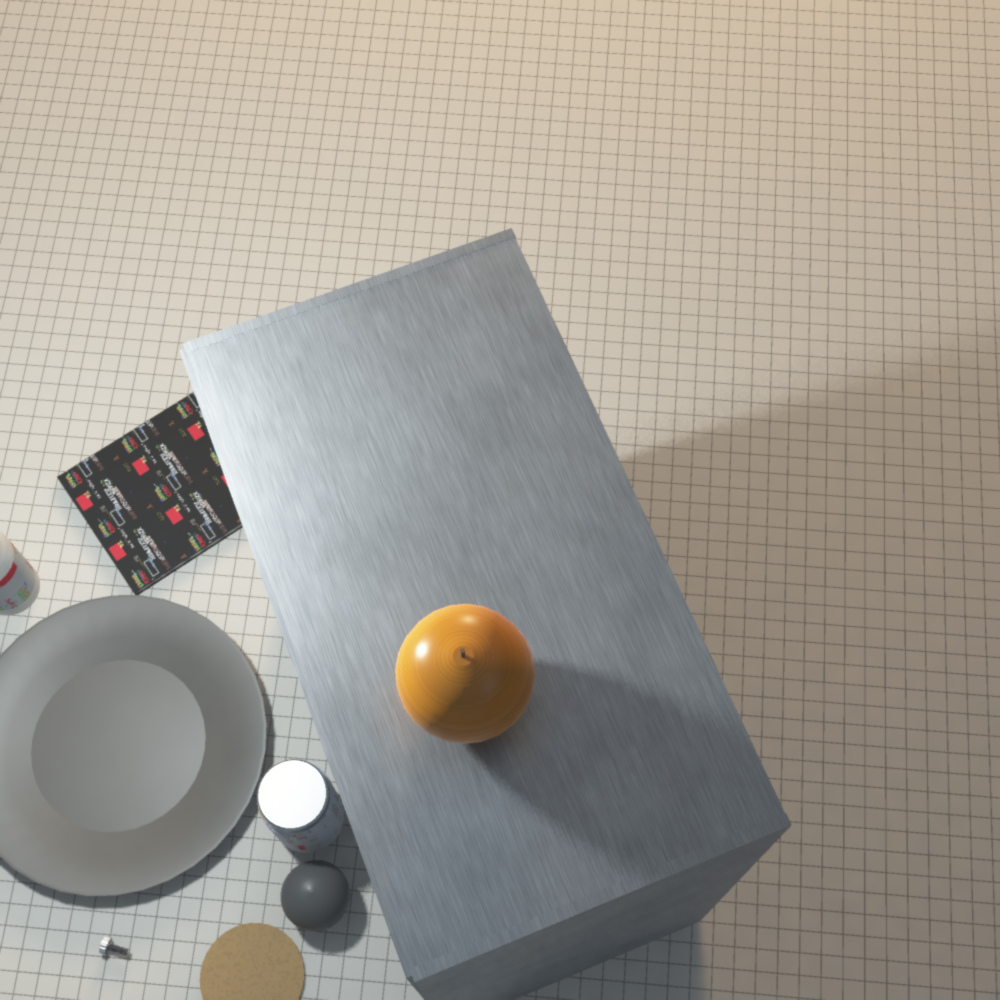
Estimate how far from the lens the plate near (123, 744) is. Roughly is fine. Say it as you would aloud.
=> one hundred thirty-two centimetres
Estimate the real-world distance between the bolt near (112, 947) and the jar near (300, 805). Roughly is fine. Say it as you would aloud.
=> twenty-one centimetres
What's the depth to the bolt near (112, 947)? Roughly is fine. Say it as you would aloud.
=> one hundred twenty-six centimetres
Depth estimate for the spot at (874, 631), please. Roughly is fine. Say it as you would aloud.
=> one hundred thirty-six centimetres
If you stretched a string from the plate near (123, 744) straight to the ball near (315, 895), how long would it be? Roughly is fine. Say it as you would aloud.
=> twenty-three centimetres
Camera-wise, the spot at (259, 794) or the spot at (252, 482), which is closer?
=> the spot at (252, 482)
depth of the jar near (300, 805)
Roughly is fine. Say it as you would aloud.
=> one hundred twenty centimetres
